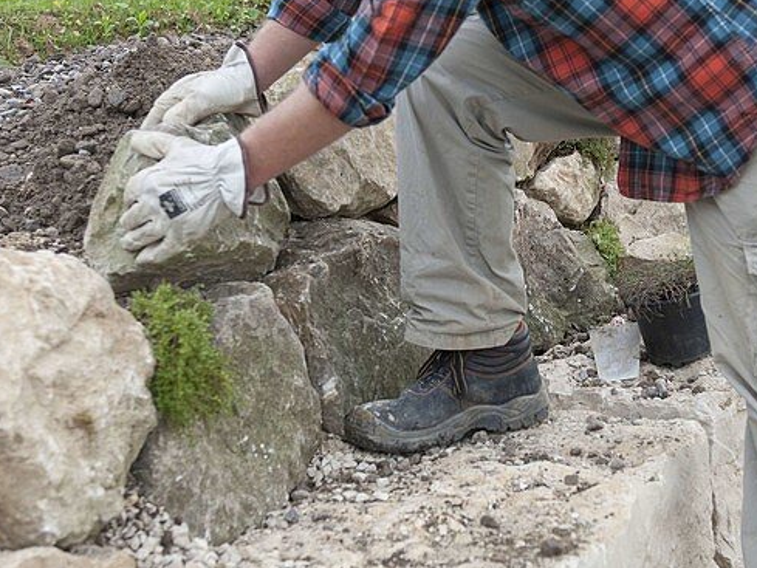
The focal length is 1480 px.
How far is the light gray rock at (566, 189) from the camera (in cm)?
459.4
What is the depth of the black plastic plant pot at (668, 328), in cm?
395.9
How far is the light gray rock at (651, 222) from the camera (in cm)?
477.0
